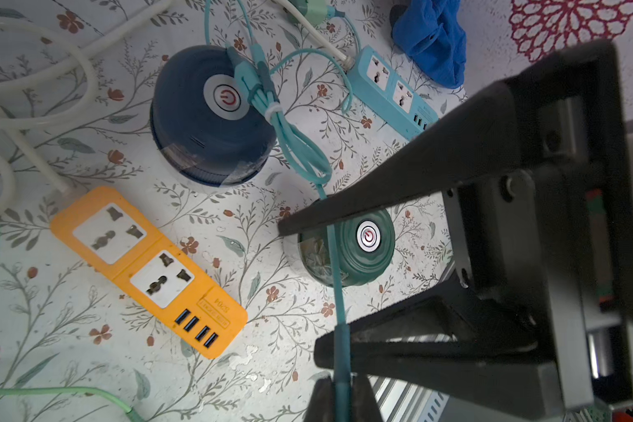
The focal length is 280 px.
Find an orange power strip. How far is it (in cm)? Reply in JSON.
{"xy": [102, 227], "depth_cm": 21.1}
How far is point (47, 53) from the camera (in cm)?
22.4
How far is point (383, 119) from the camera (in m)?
0.407
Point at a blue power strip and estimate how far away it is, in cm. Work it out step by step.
Position in the image: (381, 88)
Endpoints: (373, 110), (404, 80)
Size in pixels = sqrt((404 - 373)**2 + (110 - 80)**2) = 43 px
Actual size ~ 5.9 cm
Depth = focal length * actual size / size in pixels = 280 * 5.9 / 43 = 38.4 cm
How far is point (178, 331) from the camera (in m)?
0.231
